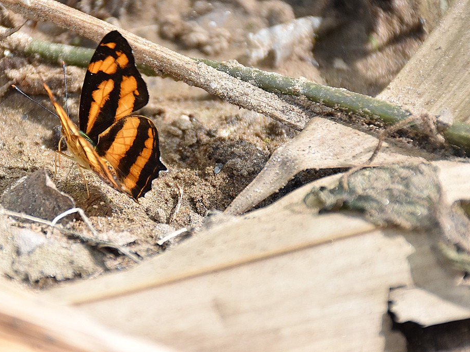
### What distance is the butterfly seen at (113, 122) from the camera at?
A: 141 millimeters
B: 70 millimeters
A

